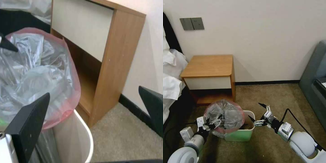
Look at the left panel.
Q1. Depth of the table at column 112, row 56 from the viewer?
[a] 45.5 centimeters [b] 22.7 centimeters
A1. [a] 45.5 centimeters

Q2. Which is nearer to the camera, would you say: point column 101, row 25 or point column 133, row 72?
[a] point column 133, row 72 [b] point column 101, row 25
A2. [b] point column 101, row 25

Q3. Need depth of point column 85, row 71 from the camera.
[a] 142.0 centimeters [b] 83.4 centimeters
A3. [b] 83.4 centimeters

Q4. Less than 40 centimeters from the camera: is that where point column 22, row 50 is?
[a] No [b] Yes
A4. [b] Yes

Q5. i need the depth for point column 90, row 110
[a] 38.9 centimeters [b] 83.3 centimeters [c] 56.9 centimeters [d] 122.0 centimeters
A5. [c] 56.9 centimeters

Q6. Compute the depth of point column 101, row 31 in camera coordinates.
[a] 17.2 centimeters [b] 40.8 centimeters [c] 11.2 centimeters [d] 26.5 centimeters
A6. [b] 40.8 centimeters

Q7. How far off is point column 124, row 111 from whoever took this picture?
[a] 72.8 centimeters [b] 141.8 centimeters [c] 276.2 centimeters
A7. [a] 72.8 centimeters

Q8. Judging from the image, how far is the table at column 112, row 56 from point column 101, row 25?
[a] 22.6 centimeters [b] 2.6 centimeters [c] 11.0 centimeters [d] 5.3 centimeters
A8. [c] 11.0 centimeters

